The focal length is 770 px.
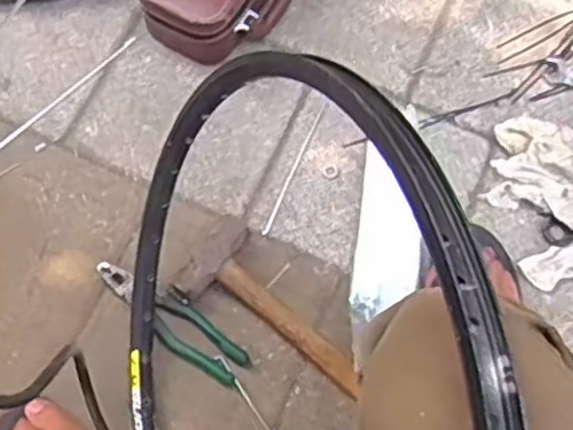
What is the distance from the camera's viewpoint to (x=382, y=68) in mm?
1000

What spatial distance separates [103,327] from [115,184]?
17.5 cm

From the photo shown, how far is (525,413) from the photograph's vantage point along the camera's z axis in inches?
15.35

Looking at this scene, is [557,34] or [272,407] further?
[557,34]

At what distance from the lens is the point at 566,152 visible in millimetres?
935

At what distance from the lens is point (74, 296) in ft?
2.921

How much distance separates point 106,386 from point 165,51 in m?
0.426

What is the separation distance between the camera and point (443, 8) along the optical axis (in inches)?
39.85

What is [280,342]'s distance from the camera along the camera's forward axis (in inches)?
34.92

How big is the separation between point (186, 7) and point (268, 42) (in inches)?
5.08

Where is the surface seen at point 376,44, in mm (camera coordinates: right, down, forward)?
(118, -224, 1005)

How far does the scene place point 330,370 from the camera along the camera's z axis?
86.9 cm

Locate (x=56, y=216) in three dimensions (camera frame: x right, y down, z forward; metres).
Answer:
(-0.278, 0.001, 0.917)

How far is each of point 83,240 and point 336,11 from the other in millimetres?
444

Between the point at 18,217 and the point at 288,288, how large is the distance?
1.110 ft

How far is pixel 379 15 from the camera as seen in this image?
1.012m

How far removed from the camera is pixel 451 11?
1.013m

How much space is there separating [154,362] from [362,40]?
48.7 cm

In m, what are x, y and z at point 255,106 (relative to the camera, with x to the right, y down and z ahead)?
(-0.041, -0.139, 0.975)
